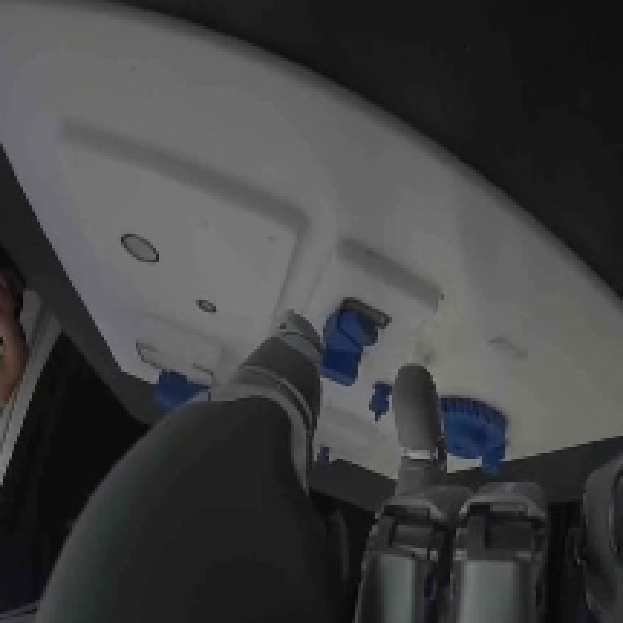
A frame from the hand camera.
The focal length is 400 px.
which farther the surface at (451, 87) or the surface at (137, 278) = The surface at (137, 278)
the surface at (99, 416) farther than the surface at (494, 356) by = 47.4 in
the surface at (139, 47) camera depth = 4.8 in
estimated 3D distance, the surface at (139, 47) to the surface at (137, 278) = 5.2 in
